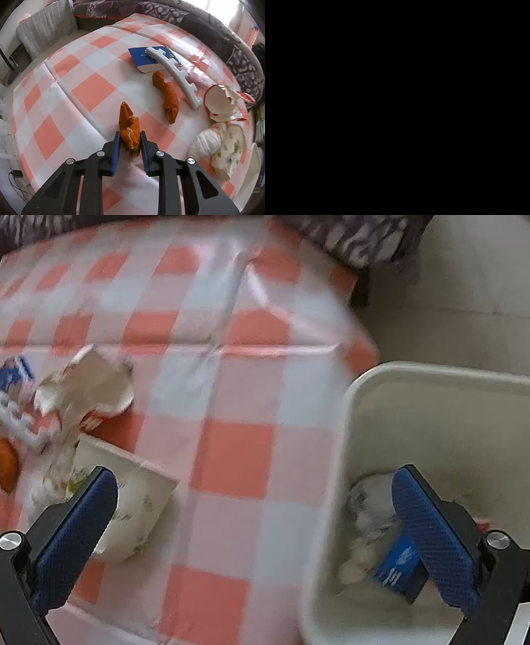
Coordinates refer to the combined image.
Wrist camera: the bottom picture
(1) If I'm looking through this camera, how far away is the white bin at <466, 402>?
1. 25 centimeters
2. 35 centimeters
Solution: 1
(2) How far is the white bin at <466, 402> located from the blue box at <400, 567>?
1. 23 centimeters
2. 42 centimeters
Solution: 1
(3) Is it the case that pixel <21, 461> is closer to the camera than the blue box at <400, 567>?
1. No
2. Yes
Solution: 2
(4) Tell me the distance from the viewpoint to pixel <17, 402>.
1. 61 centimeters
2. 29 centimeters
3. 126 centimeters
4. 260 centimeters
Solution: 2
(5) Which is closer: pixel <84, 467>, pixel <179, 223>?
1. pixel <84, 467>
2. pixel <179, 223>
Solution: 1
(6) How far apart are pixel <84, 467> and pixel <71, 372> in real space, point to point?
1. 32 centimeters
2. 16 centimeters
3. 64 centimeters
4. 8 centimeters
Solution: 4
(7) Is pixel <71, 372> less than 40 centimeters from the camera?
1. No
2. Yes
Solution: 2
